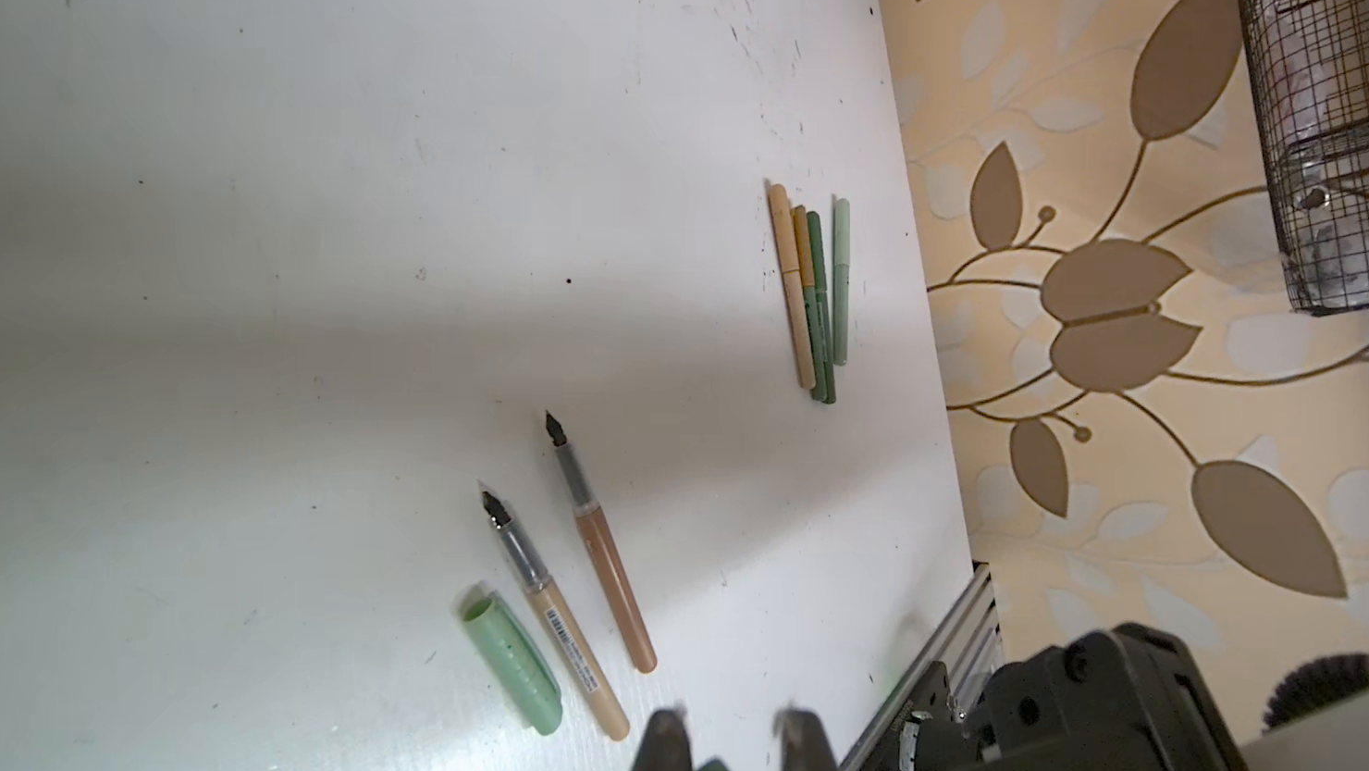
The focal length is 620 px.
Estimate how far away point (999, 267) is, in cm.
72.3
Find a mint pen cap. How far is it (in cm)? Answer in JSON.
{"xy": [514, 657], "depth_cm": 23.5}
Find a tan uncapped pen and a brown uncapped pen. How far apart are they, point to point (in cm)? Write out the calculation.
Tan uncapped pen: pixel (556, 611), depth ≈ 26.0 cm
Brown uncapped pen: pixel (607, 551), depth ≈ 28.2 cm
Gap in the image plane ≈ 2.5 cm
Depth gap = 28.2 - 26.0 = 2.2 cm
Straight-line distance = sqrt(gap in the image plane^2 + depth gap^2) = sqrt(2.5^2 + 2.2^2) = 3.3 cm
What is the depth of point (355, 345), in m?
0.214
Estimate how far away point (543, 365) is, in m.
0.276
